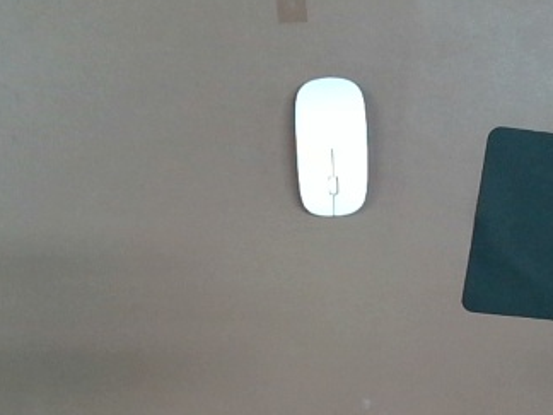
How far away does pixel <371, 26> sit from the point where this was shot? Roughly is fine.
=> Approximately 56 cm
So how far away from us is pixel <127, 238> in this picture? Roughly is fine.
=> Approximately 58 cm
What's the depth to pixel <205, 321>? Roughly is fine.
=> Approximately 59 cm
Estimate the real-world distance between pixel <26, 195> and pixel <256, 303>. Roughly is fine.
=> Approximately 22 cm
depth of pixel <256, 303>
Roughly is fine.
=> Approximately 58 cm
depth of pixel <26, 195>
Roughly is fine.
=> Approximately 58 cm
